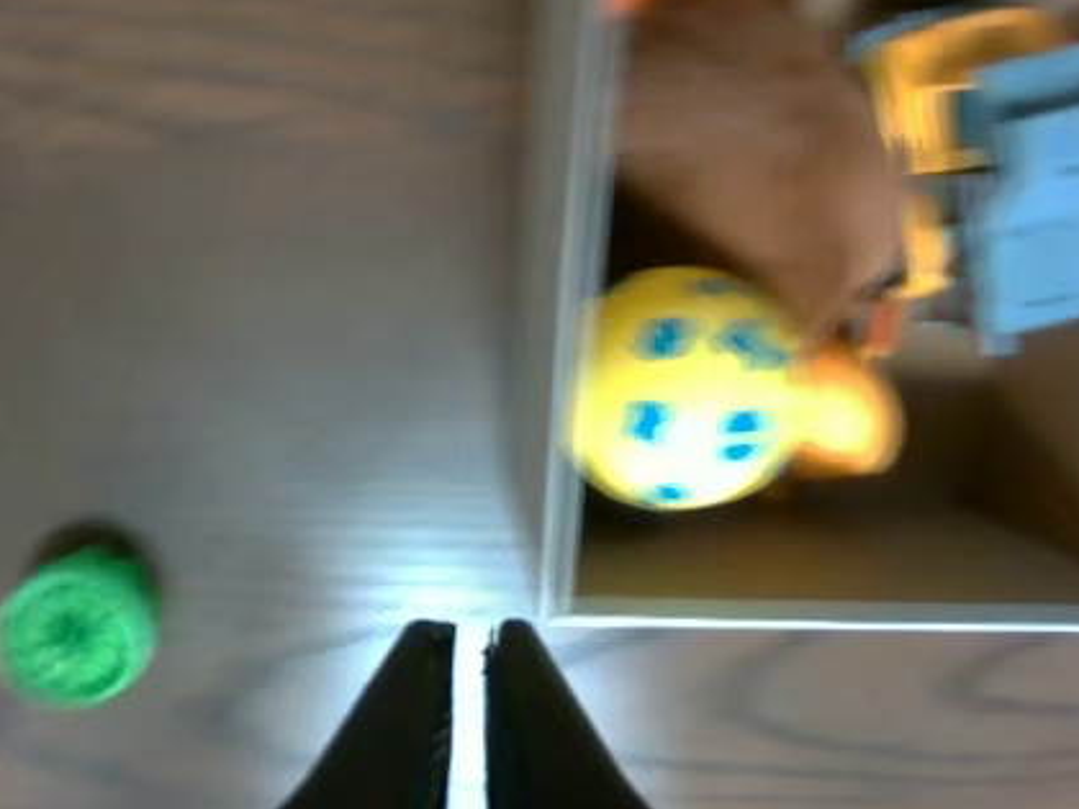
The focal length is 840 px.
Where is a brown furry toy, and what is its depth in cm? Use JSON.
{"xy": [754, 160], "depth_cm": 21.9}
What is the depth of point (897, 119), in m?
0.255
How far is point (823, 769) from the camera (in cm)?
34.8
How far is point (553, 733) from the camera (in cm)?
6.7
